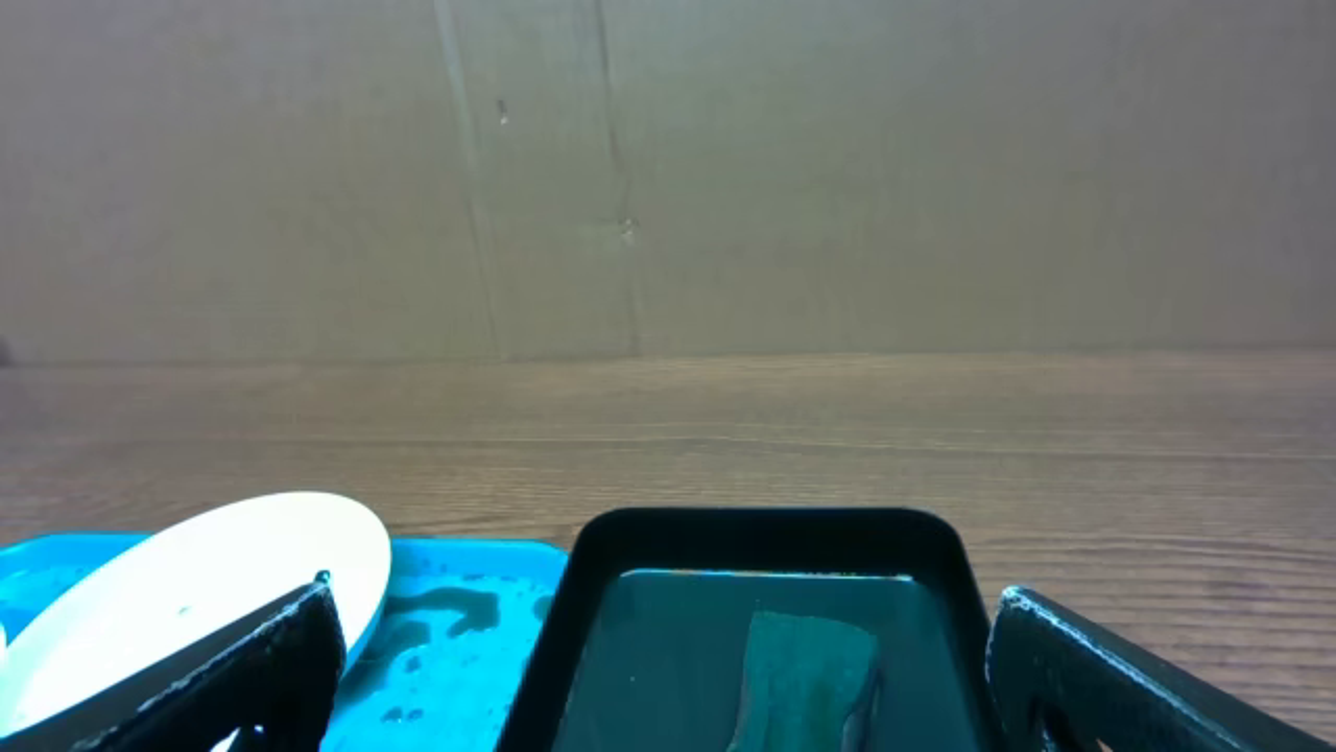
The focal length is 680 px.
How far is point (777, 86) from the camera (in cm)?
53.3
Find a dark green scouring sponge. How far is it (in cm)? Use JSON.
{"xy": [808, 665], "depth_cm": 27.4}
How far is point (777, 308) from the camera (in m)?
0.61
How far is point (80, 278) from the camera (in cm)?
75.3
